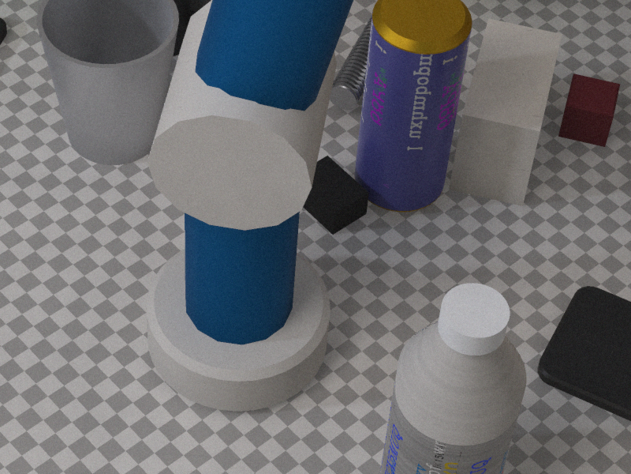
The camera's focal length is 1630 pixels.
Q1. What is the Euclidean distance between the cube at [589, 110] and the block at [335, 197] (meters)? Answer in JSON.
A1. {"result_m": 0.166}

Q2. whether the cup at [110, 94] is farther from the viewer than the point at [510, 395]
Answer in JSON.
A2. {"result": true}

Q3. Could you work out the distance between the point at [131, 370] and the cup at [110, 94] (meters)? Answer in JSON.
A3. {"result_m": 0.154}

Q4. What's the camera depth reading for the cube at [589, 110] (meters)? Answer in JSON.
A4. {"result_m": 0.971}

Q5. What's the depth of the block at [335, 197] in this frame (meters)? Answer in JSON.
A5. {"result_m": 0.928}

